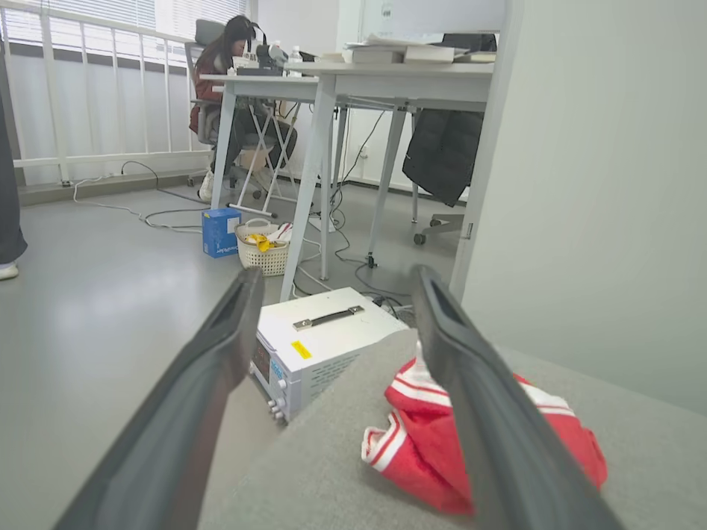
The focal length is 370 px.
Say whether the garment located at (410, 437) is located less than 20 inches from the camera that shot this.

yes

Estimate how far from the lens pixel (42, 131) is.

about 1.831 metres

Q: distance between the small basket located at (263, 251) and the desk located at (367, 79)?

about 0.650 metres

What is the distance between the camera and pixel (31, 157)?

about 1.829 metres

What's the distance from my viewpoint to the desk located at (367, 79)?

about 0.866 metres

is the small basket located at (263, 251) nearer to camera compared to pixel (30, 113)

yes

